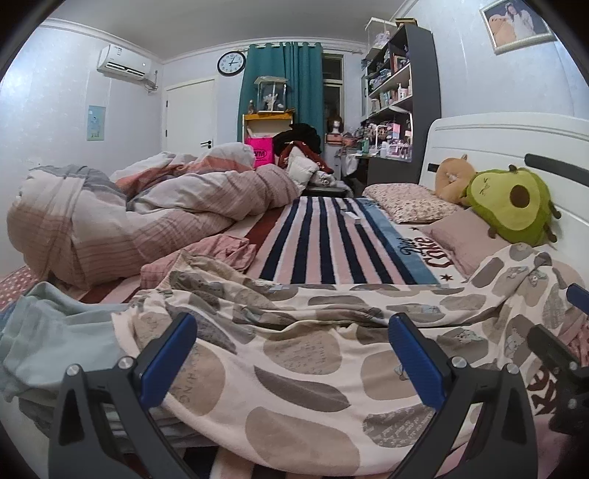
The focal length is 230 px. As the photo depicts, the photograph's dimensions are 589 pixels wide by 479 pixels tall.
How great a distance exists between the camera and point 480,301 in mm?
336

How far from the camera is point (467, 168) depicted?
2.669ft

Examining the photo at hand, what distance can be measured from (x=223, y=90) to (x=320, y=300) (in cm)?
325.9

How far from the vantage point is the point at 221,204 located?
72.6cm

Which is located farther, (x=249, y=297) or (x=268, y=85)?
(x=268, y=85)

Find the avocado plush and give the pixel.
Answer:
(515, 210)

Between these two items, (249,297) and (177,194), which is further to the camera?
(177,194)

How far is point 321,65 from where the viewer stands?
7.305ft

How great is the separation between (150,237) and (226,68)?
3173 millimetres

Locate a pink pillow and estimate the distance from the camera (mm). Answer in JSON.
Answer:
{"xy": [459, 240], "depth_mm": 555}

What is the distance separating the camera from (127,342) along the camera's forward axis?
0.495 ft

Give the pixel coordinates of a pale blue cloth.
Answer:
[55,338]

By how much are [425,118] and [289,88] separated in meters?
1.890

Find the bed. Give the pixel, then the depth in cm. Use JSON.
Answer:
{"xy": [331, 235], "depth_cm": 76.4}

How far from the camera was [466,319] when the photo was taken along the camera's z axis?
0.315m

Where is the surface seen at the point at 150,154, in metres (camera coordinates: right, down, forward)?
(-2.032, -1.353, 2.576)

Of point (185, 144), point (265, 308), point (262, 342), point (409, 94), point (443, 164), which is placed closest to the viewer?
point (262, 342)

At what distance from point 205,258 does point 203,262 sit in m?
0.010

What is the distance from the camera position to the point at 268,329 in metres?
0.315

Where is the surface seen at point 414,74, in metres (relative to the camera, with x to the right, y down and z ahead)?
(0.881, -1.256, 1.082)

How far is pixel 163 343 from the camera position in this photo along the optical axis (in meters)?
0.076
